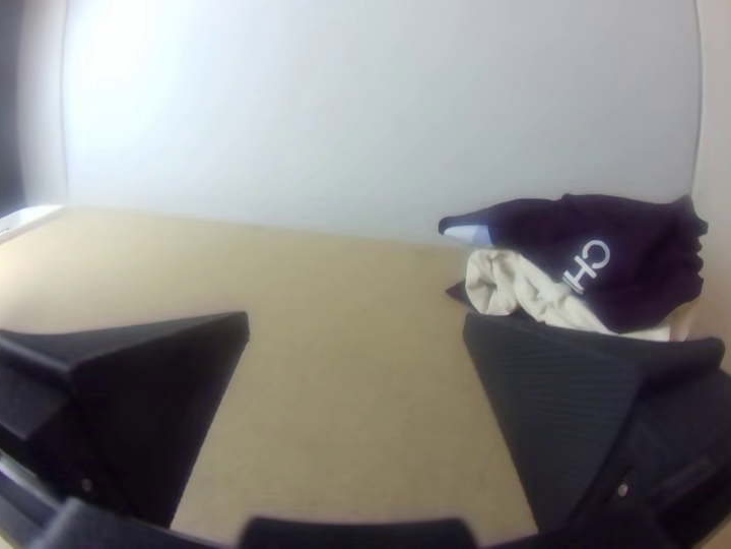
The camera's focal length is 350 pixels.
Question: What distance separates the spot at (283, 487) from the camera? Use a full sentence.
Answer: From the viewpoint of this photo, the spot at (283, 487) is 190 mm away.

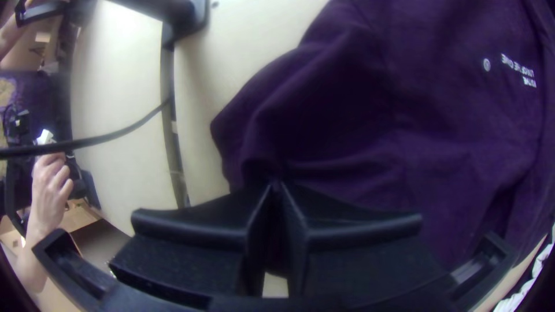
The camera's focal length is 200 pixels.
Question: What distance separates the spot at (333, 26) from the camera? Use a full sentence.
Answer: From the viewpoint of this photo, the spot at (333, 26) is 102 mm away.

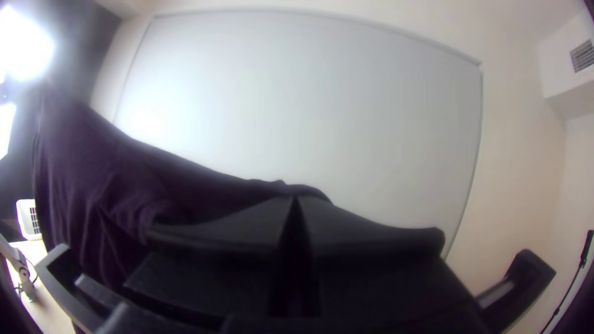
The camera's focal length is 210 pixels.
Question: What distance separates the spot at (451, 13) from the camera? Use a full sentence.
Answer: From the viewpoint of this photo, the spot at (451, 13) is 662 mm away.

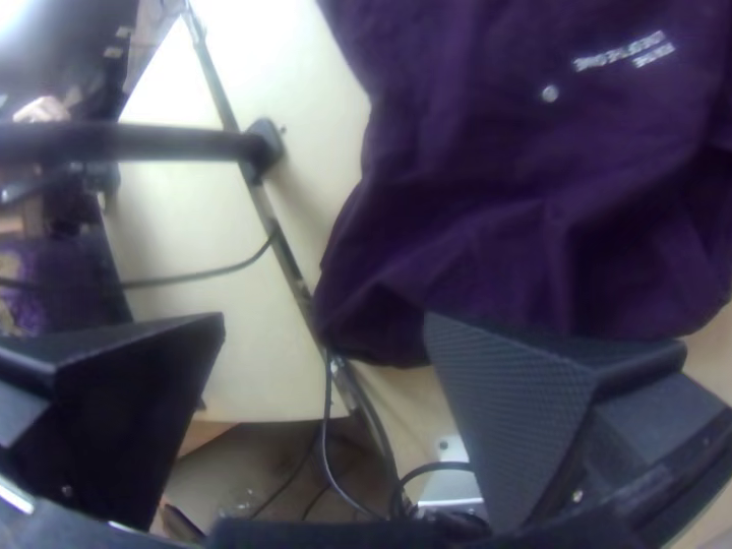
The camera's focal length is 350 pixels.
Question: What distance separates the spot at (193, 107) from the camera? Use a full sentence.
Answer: From the viewpoint of this photo, the spot at (193, 107) is 322 mm away.

